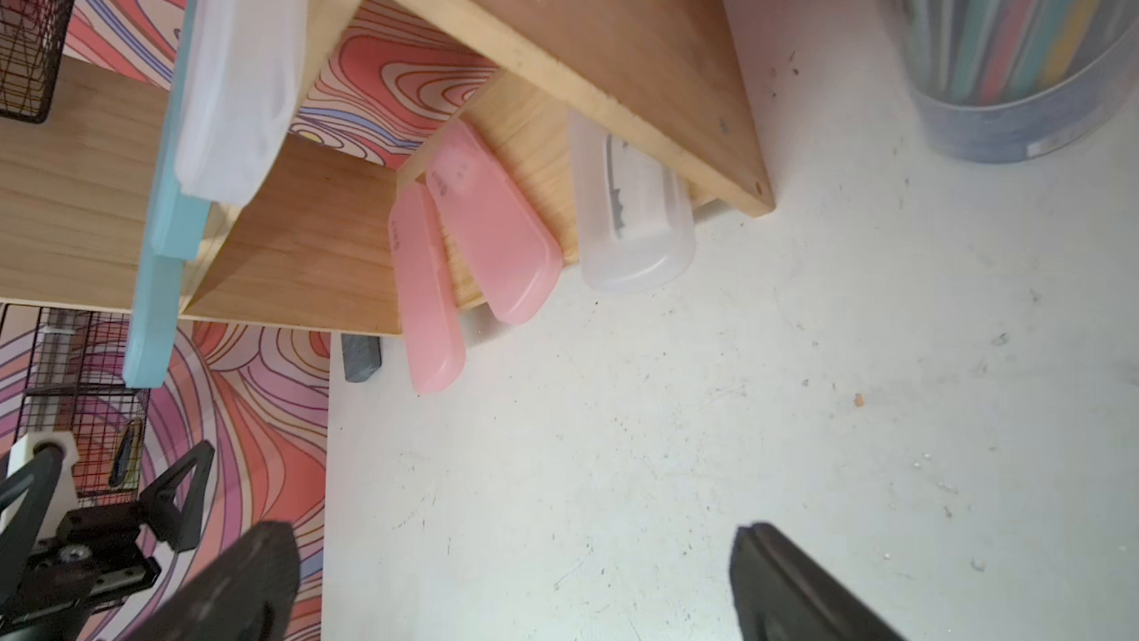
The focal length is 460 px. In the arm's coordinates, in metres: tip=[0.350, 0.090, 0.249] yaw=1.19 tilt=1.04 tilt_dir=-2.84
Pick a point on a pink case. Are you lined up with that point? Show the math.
Pink case: pixel (509, 247)
Spot straight below the gripper: (842, 474)
Offset right in the image ~ -0.187 m
Offset up in the image ~ 0.155 m
Image right, in the arm's axes = (cos(yaw), sin(yaw)) = (cos(1.19), sin(1.19)) = (0.372, 0.928)
Image up, in the arm's axes = (-sin(yaw), cos(yaw)) = (-0.928, 0.372)
Move = offset right * image right + offset up * image up = -0.187 * (0.372, 0.928) + 0.155 * (-0.928, 0.372) = (-0.213, -0.116) m
Target = tip + move = (0.350, 0.090) + (-0.213, -0.116) = (0.137, -0.026) m
Distance to move = sqrt((-0.213)**2 + (-0.116)**2) = 0.243 m
Lined up (within 0.02 m)? 0.243 >= 0.02, so no
